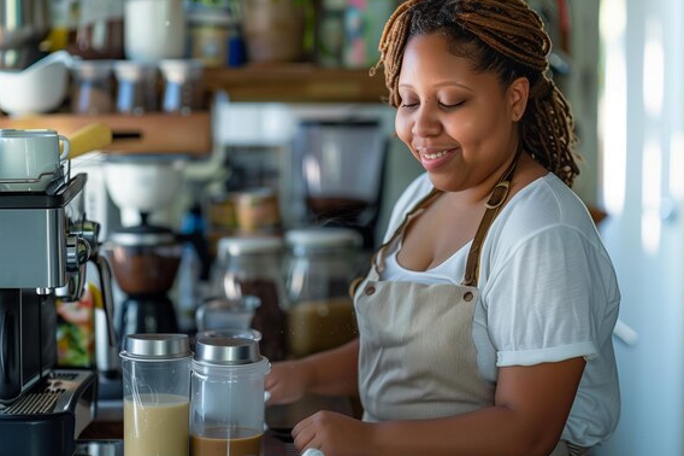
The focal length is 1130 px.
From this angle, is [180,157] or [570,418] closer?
[570,418]

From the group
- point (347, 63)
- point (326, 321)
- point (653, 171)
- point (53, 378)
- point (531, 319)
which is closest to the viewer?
point (531, 319)

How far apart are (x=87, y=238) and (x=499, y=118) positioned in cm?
49

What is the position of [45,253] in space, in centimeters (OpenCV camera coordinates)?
(-30, 3, 113)

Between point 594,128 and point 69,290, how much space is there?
2603 millimetres

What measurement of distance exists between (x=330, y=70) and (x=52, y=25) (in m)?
0.65

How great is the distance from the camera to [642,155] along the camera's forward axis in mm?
3364

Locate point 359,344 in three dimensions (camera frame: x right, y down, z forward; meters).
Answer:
(0.02, 0.15, 1.48)

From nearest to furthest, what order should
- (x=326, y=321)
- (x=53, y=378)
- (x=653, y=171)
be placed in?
(x=53, y=378), (x=326, y=321), (x=653, y=171)

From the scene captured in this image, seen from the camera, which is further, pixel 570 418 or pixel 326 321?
pixel 326 321

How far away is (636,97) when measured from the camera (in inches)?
134

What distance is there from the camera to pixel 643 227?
10.9ft

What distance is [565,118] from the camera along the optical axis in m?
1.35

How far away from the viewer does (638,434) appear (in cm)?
336

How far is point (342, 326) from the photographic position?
2001 mm

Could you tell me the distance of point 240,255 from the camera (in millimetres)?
2409

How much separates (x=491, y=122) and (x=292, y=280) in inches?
50.4

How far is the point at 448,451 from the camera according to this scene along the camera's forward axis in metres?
1.16

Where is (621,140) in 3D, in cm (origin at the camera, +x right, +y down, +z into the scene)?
(90, -28, 363)

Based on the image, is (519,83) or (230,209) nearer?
(519,83)

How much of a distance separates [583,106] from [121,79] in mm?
1767

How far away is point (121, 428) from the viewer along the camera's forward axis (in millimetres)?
1435

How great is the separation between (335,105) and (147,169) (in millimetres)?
1267
